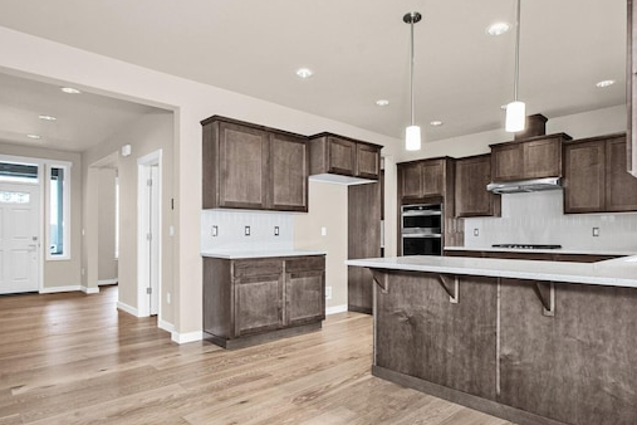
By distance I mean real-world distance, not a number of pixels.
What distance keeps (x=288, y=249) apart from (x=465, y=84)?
2.73 m

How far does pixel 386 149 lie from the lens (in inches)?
252

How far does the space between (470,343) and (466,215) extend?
3.63m

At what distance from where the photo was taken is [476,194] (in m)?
5.74

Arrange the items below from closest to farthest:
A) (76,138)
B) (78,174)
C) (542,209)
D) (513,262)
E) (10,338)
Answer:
(513,262)
(10,338)
(542,209)
(76,138)
(78,174)

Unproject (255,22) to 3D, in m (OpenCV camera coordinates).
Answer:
(-0.46, -1.40, 3.09)

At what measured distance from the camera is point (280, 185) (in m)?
4.58

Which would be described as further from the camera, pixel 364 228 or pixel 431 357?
pixel 364 228

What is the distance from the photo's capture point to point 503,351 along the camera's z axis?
2.33 m

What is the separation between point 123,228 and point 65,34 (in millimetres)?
3181

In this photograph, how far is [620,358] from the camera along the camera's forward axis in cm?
191

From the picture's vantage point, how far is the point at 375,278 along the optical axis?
312cm

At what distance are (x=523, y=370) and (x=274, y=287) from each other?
8.36ft

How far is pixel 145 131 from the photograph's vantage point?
5.30 meters

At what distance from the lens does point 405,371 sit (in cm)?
288

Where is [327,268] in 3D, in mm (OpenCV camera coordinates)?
(128, 770, 5485)

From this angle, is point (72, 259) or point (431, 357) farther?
point (72, 259)

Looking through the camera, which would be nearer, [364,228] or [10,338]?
[10,338]

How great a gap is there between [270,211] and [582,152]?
3.77m

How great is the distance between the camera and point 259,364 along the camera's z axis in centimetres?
343

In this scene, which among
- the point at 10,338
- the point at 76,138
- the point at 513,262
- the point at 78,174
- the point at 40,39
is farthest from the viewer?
the point at 78,174

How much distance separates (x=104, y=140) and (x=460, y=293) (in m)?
6.54

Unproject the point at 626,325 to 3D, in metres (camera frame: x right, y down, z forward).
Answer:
(1.53, 0.56, 1.90)
